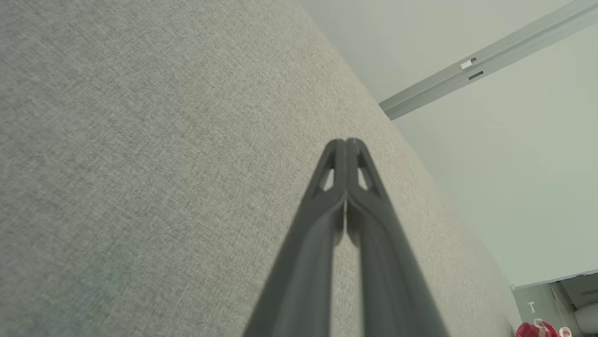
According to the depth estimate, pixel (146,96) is 17.5 cm from the camera.
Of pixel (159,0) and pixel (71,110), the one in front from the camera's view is pixel (71,110).
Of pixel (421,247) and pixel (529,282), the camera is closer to pixel (421,247).
